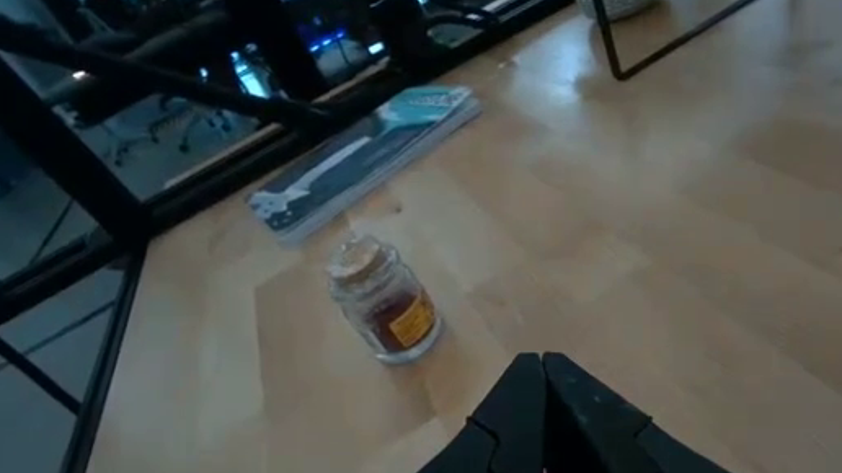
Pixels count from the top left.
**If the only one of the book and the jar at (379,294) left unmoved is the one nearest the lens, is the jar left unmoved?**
yes

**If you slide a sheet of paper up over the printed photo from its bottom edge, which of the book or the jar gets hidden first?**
the jar

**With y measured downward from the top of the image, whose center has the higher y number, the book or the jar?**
the jar

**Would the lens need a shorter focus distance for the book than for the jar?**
no

